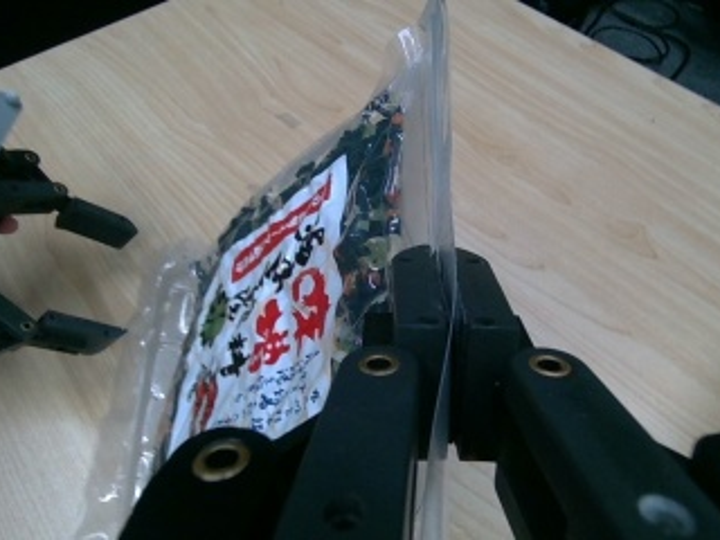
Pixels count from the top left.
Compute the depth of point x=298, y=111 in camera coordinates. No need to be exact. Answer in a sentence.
In camera coordinates, point x=298, y=111 has a depth of 40 centimetres.
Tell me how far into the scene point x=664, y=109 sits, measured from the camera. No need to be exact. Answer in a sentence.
From the viewpoint of this photo, point x=664, y=109 is 38 centimetres away.
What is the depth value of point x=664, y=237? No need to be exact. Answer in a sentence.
From where the picture was taken, point x=664, y=237 is about 31 centimetres away.
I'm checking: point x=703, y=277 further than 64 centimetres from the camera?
No.
